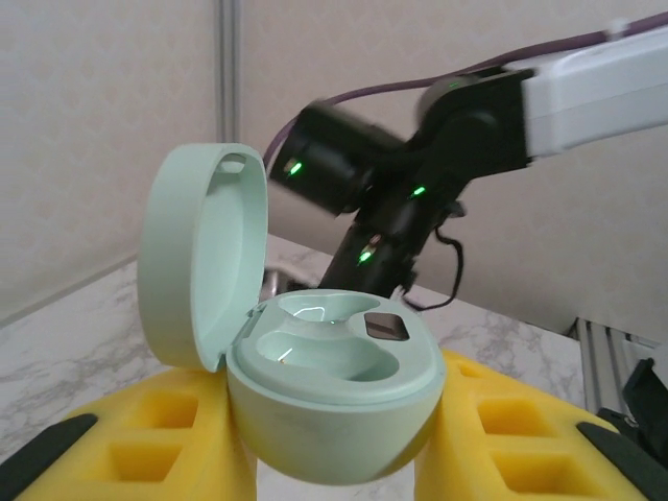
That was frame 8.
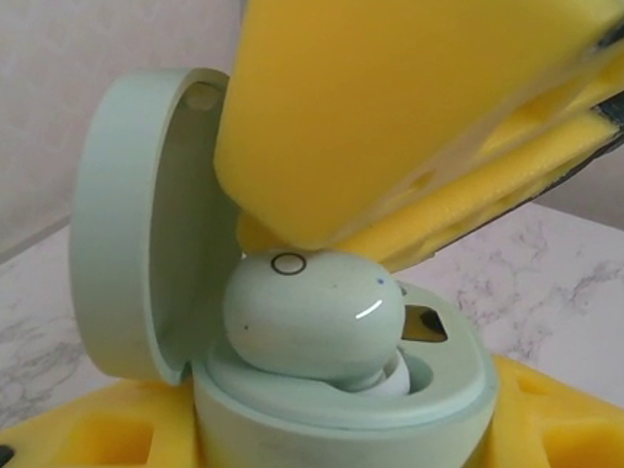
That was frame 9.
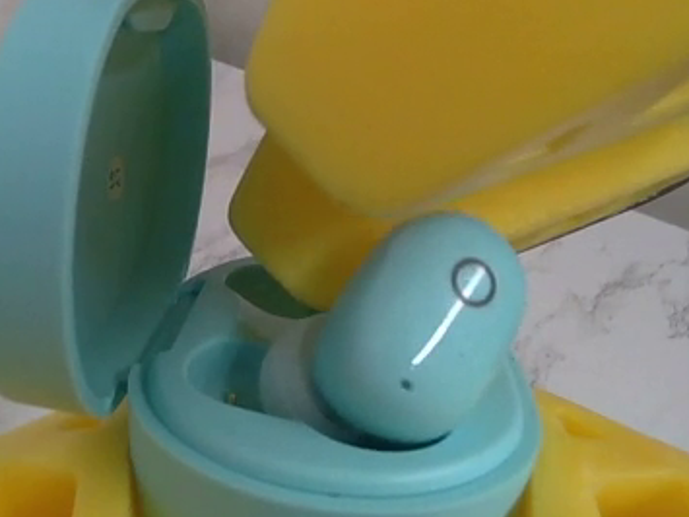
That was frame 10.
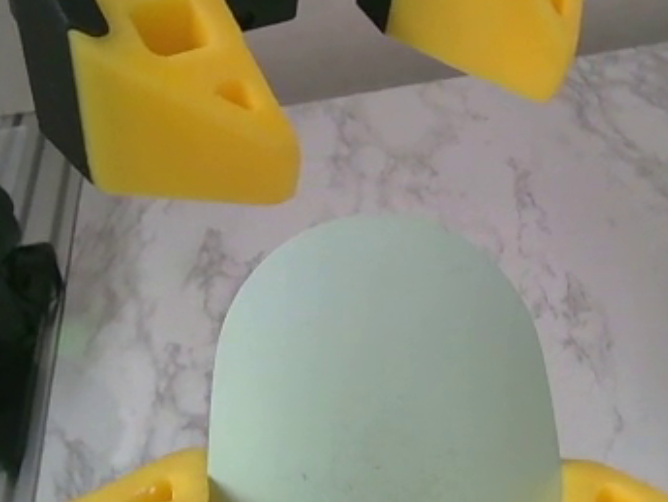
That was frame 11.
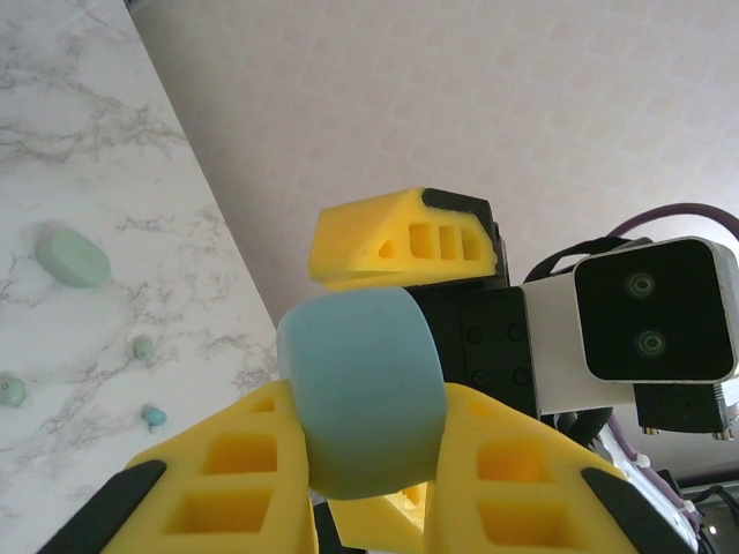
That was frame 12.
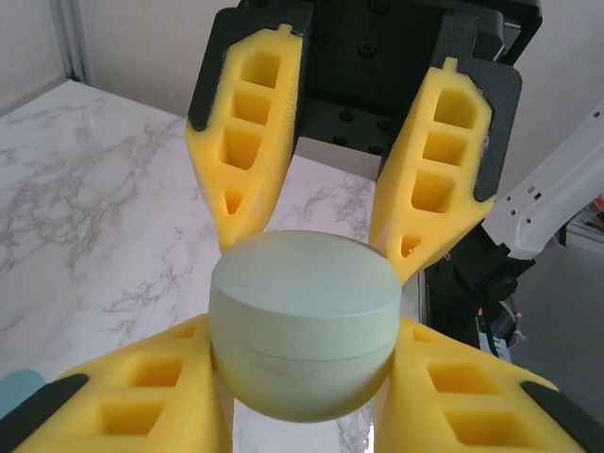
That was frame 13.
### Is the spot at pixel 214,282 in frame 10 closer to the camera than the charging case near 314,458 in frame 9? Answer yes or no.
No

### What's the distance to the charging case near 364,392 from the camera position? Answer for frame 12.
7.2 cm

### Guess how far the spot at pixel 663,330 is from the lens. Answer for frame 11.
50.5 cm

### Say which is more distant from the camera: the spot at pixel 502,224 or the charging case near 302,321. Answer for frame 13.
The spot at pixel 502,224

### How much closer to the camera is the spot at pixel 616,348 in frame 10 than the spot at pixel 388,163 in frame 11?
13.1 cm

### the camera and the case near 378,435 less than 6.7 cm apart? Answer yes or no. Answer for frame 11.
No

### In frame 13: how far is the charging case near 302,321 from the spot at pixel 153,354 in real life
2.9 cm

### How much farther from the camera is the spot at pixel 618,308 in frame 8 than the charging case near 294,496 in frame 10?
59.4 cm

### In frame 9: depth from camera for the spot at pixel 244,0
81.0 cm

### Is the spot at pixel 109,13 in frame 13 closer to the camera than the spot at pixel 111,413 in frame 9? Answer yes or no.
No

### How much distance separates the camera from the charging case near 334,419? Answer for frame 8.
5.6 cm

